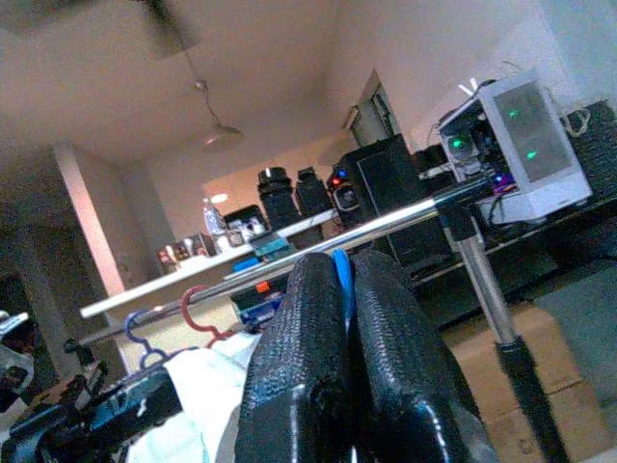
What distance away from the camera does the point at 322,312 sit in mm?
67

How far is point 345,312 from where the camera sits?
0.238 feet

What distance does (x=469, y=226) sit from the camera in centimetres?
44.7

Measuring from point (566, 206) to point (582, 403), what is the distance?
1.805 feet

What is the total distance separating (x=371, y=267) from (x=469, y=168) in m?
1.505

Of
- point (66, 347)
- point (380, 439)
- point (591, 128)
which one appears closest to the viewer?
point (380, 439)

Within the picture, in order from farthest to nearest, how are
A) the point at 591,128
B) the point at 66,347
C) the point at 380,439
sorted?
the point at 591,128 → the point at 66,347 → the point at 380,439

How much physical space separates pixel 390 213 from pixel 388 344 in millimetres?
428

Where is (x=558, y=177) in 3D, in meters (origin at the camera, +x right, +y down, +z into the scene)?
(0.723, -0.141, 1.112)

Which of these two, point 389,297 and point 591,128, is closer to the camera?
point 389,297

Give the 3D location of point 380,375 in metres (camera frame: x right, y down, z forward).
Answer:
(0.011, 0.023, 0.059)

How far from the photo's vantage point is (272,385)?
5.9 centimetres

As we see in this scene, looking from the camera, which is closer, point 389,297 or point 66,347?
point 389,297

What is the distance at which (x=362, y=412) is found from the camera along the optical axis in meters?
0.061

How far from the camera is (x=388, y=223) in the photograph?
0.478m

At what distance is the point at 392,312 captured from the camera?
6.7 centimetres

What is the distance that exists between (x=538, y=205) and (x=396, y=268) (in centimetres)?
120.6

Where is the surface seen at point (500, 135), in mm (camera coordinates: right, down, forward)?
(555, -263, 1112)

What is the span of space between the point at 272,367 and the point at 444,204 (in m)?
0.420

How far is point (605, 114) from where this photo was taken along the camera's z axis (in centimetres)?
114.6

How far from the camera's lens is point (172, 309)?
638 millimetres

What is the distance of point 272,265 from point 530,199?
90.4 centimetres
